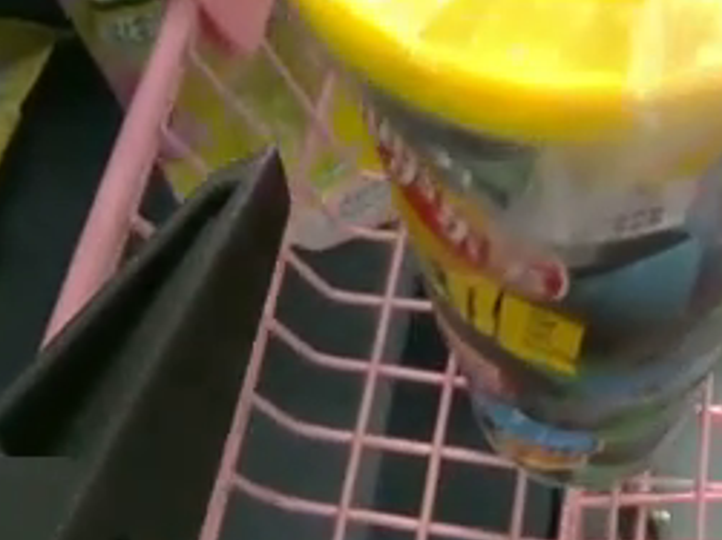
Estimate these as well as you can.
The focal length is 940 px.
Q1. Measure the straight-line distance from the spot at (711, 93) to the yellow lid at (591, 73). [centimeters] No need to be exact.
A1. approximately 1 cm

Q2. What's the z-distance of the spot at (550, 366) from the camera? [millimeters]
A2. approximately 157 mm

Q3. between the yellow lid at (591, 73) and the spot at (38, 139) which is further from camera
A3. the spot at (38, 139)

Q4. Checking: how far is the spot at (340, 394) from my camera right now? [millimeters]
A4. approximately 416 mm

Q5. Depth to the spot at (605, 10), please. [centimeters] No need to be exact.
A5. approximately 8 cm

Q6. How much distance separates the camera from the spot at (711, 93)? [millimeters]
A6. approximately 75 mm

